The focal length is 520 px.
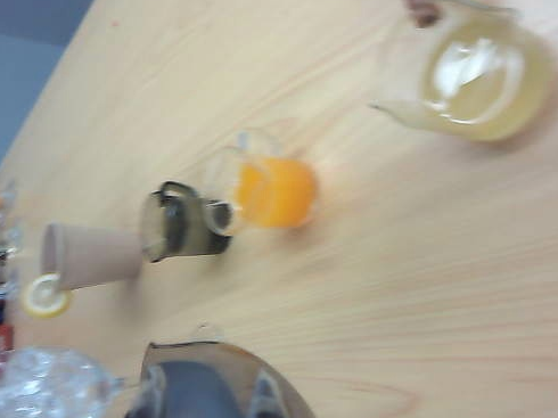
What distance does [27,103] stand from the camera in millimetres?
2319

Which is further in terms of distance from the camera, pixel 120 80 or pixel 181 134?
pixel 120 80

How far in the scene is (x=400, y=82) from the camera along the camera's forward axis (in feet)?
1.031

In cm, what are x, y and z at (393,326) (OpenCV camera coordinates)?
(6.8, 6.9, 31.3)

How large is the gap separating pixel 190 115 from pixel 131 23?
0.684 feet

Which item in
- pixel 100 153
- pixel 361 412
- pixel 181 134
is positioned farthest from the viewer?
pixel 100 153

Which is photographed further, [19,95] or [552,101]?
[19,95]

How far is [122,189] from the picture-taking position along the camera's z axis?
636mm

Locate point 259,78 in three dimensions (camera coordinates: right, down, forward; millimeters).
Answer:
(-16, -109, 425)

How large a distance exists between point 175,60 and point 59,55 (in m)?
2.252

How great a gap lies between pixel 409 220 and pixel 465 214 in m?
0.035

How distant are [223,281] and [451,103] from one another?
0.262 meters

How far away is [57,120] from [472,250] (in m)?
0.775

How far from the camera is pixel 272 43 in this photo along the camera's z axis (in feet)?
1.352

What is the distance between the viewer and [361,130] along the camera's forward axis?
337 millimetres

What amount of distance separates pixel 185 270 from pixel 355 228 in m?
0.227

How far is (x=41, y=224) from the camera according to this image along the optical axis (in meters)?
0.908

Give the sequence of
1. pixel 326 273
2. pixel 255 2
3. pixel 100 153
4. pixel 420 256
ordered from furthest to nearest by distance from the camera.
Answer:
pixel 100 153, pixel 255 2, pixel 326 273, pixel 420 256

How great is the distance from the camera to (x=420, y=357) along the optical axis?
29.9 cm

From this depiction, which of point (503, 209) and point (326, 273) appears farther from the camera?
point (326, 273)

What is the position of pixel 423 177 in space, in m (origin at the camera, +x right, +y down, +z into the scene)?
(0.083, -0.018, 0.300)

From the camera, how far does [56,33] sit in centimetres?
243.9

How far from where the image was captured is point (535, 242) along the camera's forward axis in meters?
0.251
